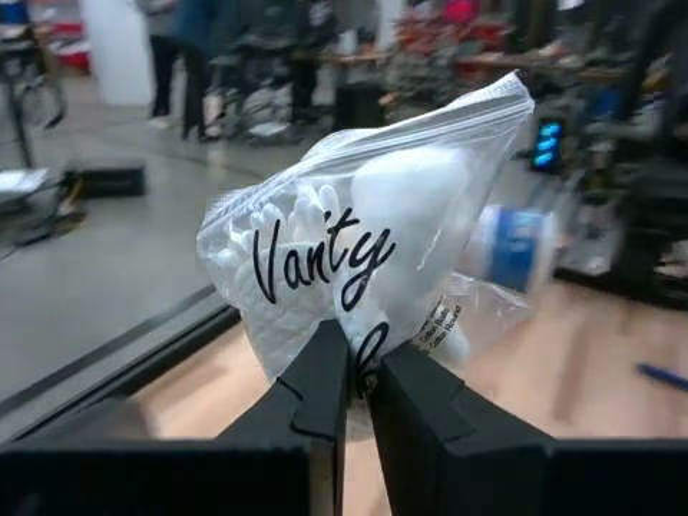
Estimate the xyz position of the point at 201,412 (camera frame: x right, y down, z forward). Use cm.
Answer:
(-12.4, 13.3, 39.2)

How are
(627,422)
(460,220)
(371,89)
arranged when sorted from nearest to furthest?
(460,220)
(627,422)
(371,89)

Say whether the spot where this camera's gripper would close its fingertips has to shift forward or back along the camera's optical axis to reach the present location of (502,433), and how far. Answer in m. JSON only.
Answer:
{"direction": "back", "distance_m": 0.049}

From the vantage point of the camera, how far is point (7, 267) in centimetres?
219.0

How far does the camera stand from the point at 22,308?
190.5 cm

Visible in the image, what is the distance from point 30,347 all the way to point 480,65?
534.2 centimetres

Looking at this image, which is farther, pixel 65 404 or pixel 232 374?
pixel 232 374

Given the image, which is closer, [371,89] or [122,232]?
[122,232]

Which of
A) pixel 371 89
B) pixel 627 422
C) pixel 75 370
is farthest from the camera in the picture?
pixel 371 89

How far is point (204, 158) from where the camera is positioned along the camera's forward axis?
3.989 meters

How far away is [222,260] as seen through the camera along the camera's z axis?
0.396 ft

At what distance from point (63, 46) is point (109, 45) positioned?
0.940 metres

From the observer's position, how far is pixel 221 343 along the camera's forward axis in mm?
480

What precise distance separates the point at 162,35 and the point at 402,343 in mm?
4596

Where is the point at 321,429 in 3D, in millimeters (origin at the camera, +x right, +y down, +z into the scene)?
(-3, 23, 61)

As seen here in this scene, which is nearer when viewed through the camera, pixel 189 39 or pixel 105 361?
pixel 105 361

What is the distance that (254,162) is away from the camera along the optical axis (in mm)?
3923

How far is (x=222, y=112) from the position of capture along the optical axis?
440.2cm

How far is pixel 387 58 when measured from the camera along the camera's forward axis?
5.205 m

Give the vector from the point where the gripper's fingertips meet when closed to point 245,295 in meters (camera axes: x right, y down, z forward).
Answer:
(-0.028, -0.010, 0.008)

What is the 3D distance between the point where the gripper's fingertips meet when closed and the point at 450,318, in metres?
0.025

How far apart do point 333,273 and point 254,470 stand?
0.073 m

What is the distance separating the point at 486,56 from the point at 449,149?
596.8 centimetres

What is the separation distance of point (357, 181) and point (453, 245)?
27 mm

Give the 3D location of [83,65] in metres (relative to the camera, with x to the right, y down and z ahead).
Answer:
(-3.142, -2.329, 5.386)

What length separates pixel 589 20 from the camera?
15.074 ft

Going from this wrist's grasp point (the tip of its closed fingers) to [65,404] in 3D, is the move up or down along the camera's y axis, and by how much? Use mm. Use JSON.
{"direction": "down", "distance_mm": 102}
